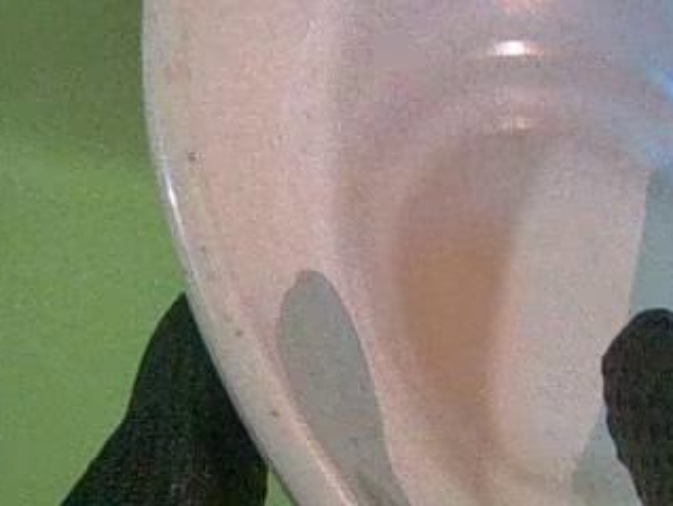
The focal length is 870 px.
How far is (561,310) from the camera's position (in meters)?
0.15

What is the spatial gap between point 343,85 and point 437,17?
25 millimetres

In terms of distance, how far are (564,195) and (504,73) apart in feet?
0.08

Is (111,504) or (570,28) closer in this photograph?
(111,504)

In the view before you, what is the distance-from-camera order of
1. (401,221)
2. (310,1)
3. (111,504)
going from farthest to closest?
1. (401,221)
2. (310,1)
3. (111,504)

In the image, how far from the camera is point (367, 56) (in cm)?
12.9

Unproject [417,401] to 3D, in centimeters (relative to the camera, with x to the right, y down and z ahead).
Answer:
(1.2, 2.2, 12.6)

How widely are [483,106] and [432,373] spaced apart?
50 millimetres

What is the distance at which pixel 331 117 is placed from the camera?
0.404ft

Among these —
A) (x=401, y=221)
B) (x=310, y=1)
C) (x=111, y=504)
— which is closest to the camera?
(x=111, y=504)

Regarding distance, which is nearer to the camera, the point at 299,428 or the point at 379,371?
the point at 299,428

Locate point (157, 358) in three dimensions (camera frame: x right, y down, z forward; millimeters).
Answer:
(-16, 10, 78)

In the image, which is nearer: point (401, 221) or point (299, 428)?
point (299, 428)

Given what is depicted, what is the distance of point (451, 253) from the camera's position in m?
0.14

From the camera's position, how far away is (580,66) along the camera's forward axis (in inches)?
6.16

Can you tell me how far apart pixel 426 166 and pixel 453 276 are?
0.02 metres

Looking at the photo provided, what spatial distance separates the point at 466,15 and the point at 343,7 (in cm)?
3.0

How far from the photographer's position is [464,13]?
14.4cm

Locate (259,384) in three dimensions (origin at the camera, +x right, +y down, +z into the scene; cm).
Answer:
(-0.6, 1.1, 7.1)

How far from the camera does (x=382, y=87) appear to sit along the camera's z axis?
5.27 inches

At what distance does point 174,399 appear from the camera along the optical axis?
74mm

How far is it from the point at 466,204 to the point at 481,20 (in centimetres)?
3.1

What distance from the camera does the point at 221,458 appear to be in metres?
0.07
